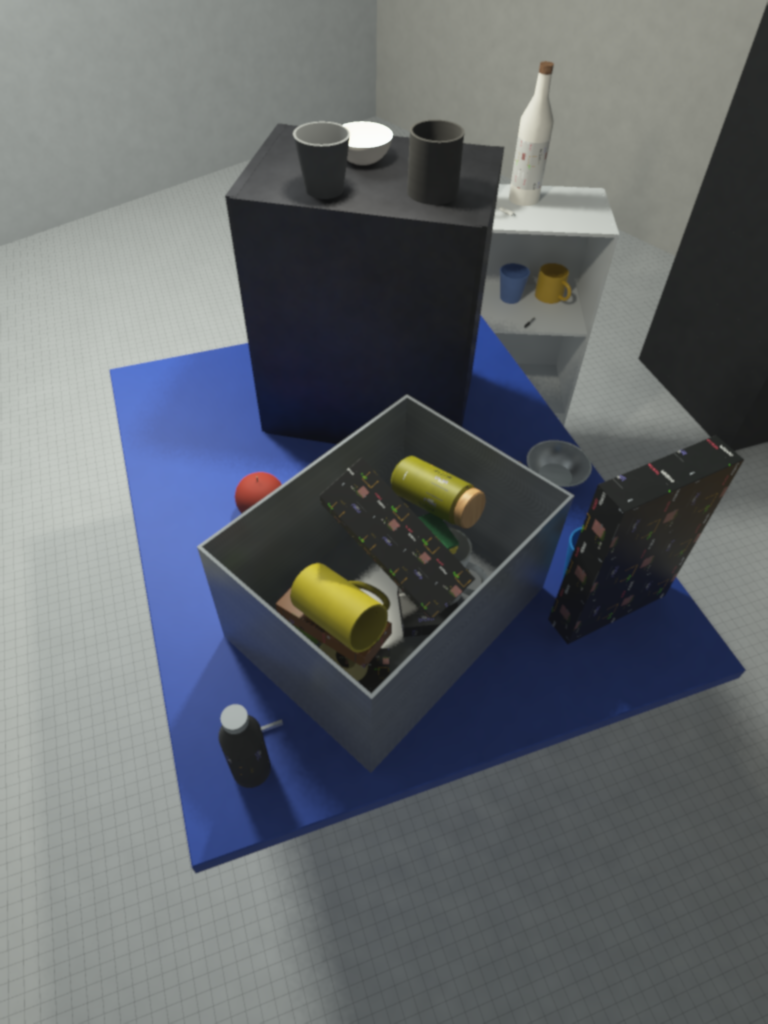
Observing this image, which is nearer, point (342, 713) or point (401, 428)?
point (342, 713)

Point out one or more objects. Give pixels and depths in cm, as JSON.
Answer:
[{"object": "box", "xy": [396, 539], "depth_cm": 88.5}]

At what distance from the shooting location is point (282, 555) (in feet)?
3.446

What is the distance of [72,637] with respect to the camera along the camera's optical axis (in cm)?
191.9

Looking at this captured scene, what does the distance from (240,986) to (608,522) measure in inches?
48.39

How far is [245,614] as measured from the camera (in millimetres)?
910

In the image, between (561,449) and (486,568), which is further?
(561,449)

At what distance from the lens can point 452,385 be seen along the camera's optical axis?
116.2 centimetres

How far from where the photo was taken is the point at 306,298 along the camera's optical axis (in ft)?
3.580

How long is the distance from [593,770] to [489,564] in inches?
33.53

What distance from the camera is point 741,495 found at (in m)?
2.298

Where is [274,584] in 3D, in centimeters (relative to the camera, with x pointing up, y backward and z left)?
(-11.1, -107.9, 16.7)

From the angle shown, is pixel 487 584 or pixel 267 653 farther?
pixel 267 653

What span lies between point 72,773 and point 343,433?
3.570 ft

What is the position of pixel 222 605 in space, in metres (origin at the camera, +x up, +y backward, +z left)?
(-0.127, -0.963, 0.220)

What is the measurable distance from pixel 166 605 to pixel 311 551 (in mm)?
236

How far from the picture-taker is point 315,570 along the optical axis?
92.0 cm

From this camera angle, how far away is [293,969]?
143.9 cm
